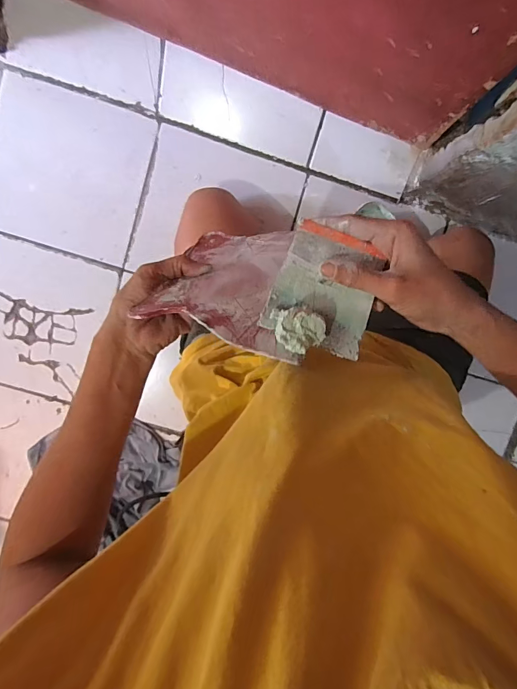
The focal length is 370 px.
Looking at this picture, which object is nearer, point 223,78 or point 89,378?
point 89,378

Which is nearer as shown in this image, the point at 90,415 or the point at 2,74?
the point at 90,415

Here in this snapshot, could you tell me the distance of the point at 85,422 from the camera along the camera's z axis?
34.3cm

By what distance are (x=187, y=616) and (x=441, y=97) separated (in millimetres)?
605

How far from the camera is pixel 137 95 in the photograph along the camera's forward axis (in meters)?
0.70

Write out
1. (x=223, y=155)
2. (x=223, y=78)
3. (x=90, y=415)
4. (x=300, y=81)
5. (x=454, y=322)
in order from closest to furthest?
(x=454, y=322) < (x=90, y=415) < (x=300, y=81) < (x=223, y=78) < (x=223, y=155)

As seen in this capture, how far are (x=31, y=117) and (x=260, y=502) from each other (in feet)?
2.79

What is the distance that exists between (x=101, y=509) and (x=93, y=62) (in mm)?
751

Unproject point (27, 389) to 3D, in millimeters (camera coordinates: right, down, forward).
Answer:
(-481, 90, 853)

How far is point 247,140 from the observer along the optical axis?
70.6cm

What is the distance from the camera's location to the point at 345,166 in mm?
699

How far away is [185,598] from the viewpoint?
0.19 m

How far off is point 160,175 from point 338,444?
0.67 meters

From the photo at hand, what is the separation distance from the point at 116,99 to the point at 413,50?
1.796ft

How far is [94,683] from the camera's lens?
176 mm

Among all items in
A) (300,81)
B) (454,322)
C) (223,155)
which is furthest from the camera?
(223,155)

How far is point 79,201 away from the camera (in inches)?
30.09

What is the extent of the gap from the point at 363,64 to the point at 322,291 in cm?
38.4

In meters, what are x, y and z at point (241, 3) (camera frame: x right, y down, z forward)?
(-0.019, -0.430, 0.452)

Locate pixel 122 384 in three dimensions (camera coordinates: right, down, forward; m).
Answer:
(-0.117, 0.034, 0.347)

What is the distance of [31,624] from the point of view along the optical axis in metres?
0.19

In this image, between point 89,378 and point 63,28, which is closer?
point 89,378

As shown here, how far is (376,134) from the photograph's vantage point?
659 millimetres
